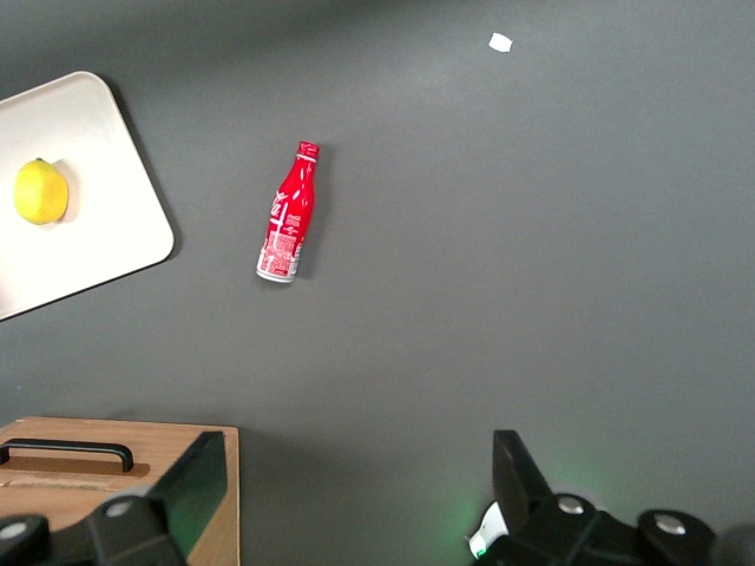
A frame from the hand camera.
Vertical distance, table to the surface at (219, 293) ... 0 mm
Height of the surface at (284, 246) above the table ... 37 mm
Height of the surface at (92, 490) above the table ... 171 mm
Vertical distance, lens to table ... 637 mm
